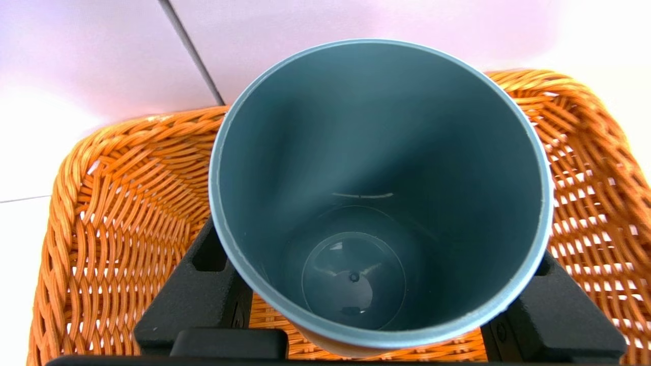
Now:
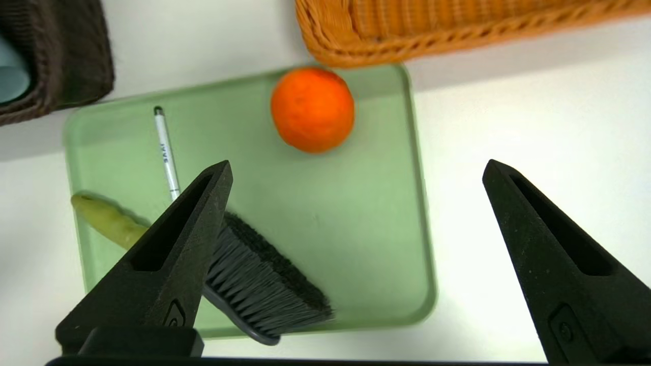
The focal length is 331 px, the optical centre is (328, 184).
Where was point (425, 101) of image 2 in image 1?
out of view
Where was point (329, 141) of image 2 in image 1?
out of view
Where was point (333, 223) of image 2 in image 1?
out of view
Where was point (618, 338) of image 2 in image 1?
on the gripper
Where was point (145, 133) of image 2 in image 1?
out of view
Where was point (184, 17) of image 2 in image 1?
out of view
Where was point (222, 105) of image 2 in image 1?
out of view
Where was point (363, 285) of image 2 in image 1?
out of view
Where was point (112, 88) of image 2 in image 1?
out of view
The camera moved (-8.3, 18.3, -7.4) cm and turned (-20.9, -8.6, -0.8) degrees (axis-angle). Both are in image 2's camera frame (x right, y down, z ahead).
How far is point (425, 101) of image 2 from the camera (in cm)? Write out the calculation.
Match in image 1: out of view, so can't triangulate
Depth ≈ 32.5 cm
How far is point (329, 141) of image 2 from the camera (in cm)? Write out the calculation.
Match in image 1: out of view, so can't triangulate
Depth ≈ 28.0 cm
